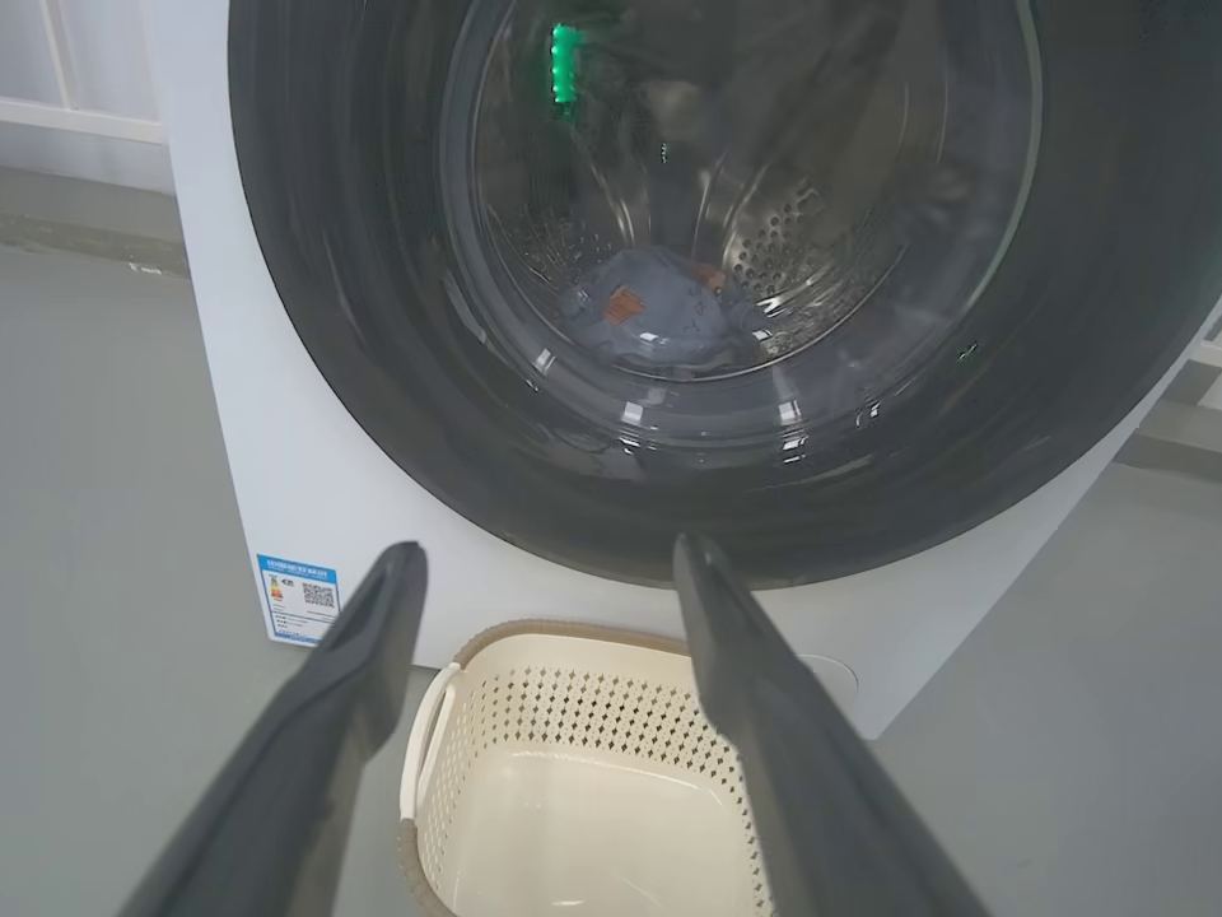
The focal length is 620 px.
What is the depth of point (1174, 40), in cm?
23.0
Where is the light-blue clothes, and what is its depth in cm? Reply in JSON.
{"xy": [647, 320], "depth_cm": 44.7}
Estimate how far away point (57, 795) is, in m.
0.43
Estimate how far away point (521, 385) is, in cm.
37.9
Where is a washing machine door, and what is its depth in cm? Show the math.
Pixel: (354, 254)
Edges: (279, 294), (1214, 294)
Span in pixels = 1214 - 279 = 935 px
True span ~ 45.3 cm
Depth = focal length * true span / span in pixels = 620 * 45.3 / 935 = 30.0 cm
